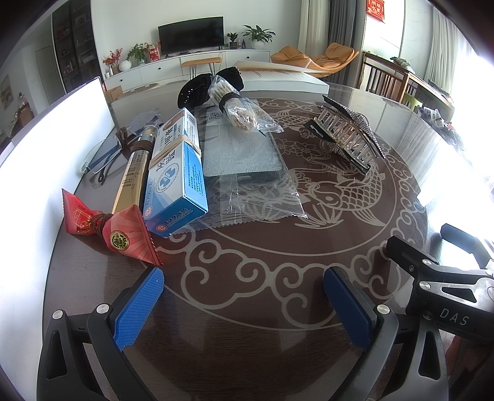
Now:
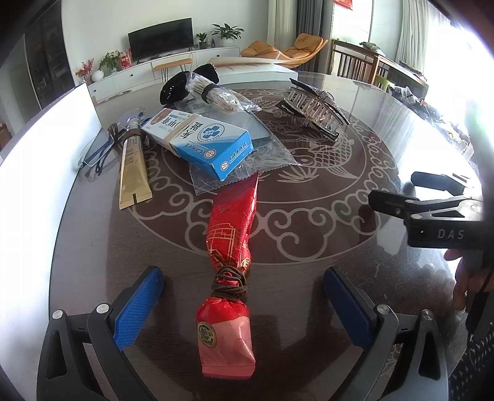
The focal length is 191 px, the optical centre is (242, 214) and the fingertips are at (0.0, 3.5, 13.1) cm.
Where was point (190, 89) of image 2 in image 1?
[211, 95]
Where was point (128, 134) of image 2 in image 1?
[136, 146]
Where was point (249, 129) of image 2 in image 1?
[260, 157]
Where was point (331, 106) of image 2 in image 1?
[365, 133]
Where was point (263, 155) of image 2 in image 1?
[283, 189]
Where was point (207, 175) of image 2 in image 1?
[213, 208]
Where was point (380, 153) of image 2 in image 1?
[411, 191]
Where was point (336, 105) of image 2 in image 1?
[370, 132]
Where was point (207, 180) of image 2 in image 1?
[213, 215]
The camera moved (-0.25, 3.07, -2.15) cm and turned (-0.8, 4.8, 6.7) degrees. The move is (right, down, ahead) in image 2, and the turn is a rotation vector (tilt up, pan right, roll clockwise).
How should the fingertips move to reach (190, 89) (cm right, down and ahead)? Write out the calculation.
Same point in image 1: (211, 95)
Lens distortion: too large to triangulate
Estimated depth ≈ 23.0 cm
Right of the camera ≈ -7.7 cm
Down from the camera ≈ -18.4 cm
From the fingertips = (right, down, depth) - fingertips = (-7.7, -18.4, 23.0) - (0.0, 3.5, 13.1) = (-7.7, -21.9, 9.9) cm
Would the fingertips close on that exact spot? no
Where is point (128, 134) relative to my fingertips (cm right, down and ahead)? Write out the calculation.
Same point in image 1: (136, 146)
Lens distortion: too large to triangulate
Estimated depth ≈ 17.6 cm
Right of the camera ≈ -13.0 cm
Down from the camera ≈ -9.2 cm
From the fingertips = (right, down, depth) - fingertips = (-13.0, -9.2, 17.6) - (0.0, 3.5, 13.1) = (-13.0, -12.7, 4.5) cm
Would the fingertips close on that exact spot? no
